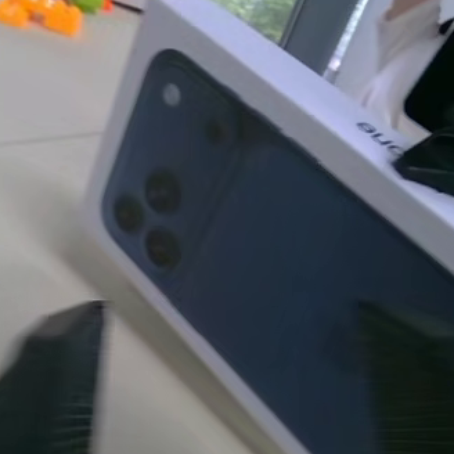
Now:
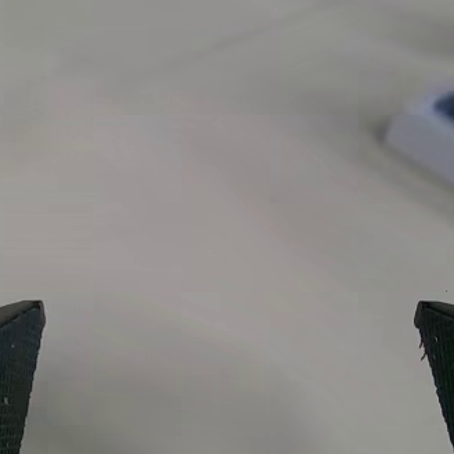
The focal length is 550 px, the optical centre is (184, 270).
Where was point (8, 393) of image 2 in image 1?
on the gripper
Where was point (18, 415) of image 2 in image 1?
on the gripper
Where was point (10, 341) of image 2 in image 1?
on the gripper
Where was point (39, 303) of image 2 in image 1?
on the gripper
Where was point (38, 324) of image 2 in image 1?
on the gripper
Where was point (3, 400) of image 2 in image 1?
on the gripper
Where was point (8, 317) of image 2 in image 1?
on the gripper
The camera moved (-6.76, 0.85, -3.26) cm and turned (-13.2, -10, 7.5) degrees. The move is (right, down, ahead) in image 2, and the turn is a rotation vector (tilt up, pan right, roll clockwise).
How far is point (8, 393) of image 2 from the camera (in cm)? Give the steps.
In image 1: it moves with the camera, so can't triangulate
Depth by eye ≈ 8.3 cm
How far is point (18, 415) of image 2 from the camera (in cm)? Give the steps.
In image 1: it moves with the camera, so can't triangulate
Depth by eye ≈ 8.9 cm
